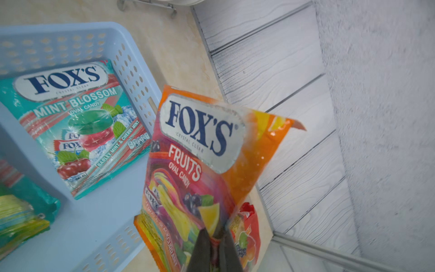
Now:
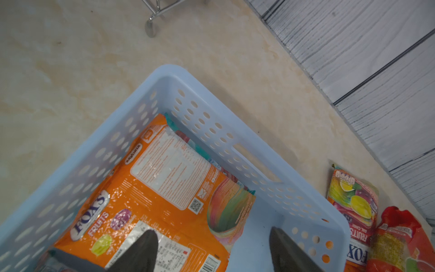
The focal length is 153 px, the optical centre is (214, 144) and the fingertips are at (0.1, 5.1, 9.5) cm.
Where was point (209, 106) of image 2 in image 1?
[137, 62]
